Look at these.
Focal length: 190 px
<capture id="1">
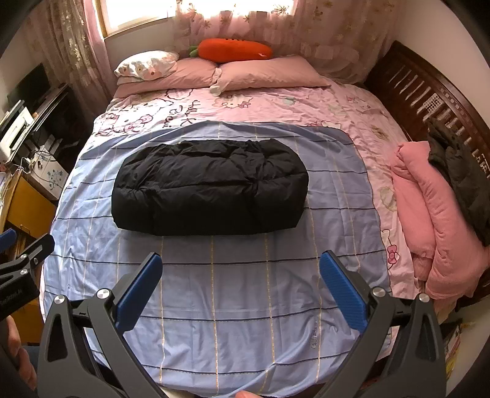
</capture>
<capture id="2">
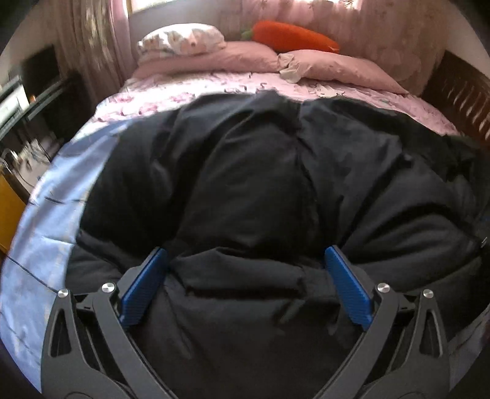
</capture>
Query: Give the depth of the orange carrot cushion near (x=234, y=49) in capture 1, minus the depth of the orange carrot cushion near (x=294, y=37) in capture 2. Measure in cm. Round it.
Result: 26 cm
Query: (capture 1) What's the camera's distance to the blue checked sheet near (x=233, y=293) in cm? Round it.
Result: around 46 cm
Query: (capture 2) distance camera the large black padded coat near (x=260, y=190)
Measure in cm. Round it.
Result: around 10 cm
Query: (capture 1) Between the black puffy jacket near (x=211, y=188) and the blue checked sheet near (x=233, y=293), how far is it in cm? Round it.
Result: around 29 cm
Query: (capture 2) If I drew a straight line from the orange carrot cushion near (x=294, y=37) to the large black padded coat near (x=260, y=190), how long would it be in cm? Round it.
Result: around 98 cm
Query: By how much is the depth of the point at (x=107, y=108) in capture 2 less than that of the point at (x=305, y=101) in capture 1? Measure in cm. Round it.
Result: 40 cm
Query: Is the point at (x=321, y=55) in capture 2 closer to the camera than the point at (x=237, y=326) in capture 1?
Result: no
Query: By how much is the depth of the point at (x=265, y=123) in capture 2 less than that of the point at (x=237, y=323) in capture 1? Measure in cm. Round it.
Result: 31 cm
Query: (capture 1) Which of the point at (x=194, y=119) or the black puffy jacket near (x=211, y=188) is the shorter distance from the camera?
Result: the black puffy jacket near (x=211, y=188)
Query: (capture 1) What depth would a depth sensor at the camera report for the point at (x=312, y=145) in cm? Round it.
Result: around 72 cm
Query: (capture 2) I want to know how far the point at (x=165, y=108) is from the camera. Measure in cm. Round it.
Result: around 41 cm
